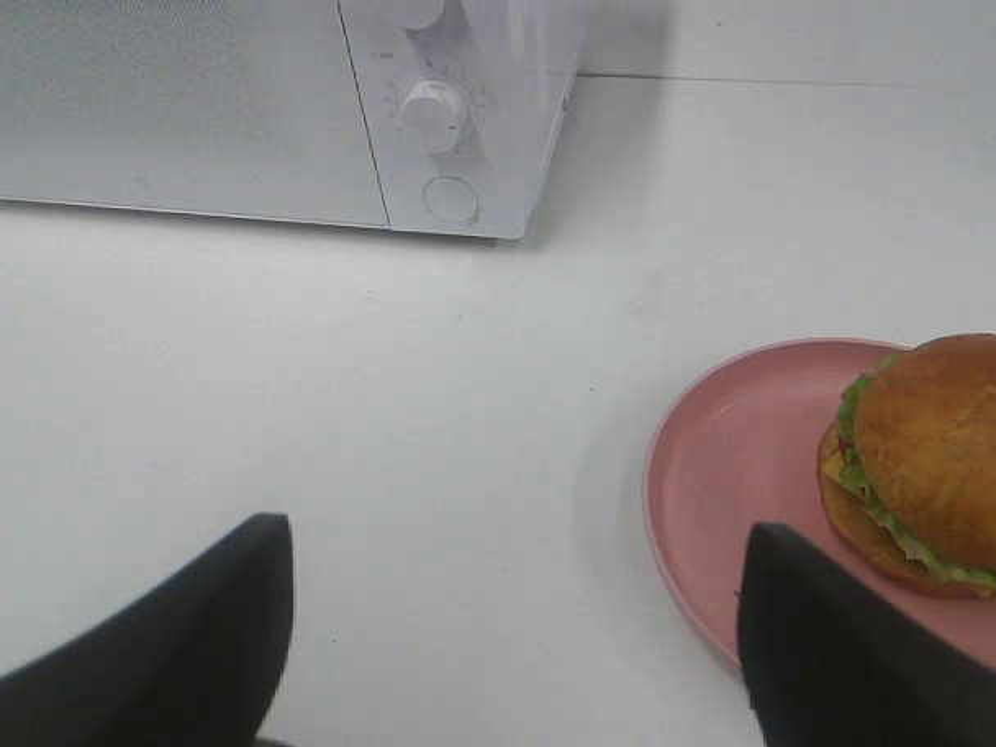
If the pink plate located at (733, 449) were knocked straight sideways toward the closer of the photo's left and right edges, which edge would it head for, left or right?

right

The pink plate located at (733, 449) gets reached by a sideways scan starting at the image centre if the scan goes which way, left or right?

right

